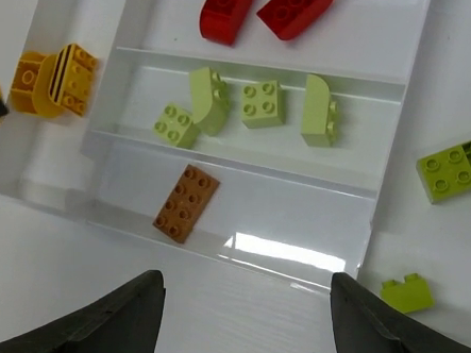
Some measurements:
1. Sweeping your eyes across this photo in one direction, from which side, right or left, should you start so that the single orange-brown flat brick at (x=186, y=201) is seen before the smaller lime brick at (x=408, y=292)?
left
2. In the camera image, which way does the gripper travel when it goes straight from the single orange-brown flat brick at (x=186, y=201) over to the lime six-stud brick at (x=456, y=169): right or left?
right
3. A puck slides from the lime six-stud brick at (x=456, y=169) horizontally toward the left border of the image. Will it go over the image's central vertical line?
yes
4. To tow the smaller lime brick at (x=408, y=292) closer to the centre of the photo, which side of it should the rope be tied to, left or right?
left
5. A scanner reads this picture one horizontal line at a time, beginning with the top line. Which of the smaller lime brick at (x=408, y=292) or the single orange-brown flat brick at (x=186, y=201) does it reach first?
the single orange-brown flat brick
